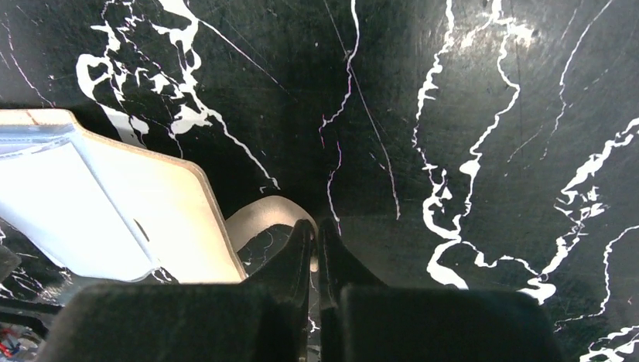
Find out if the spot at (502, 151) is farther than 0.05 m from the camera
Yes
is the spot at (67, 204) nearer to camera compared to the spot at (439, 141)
No
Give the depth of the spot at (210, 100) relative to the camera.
0.127 m
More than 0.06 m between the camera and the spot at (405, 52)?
Yes
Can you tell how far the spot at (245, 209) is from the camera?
0.159 m
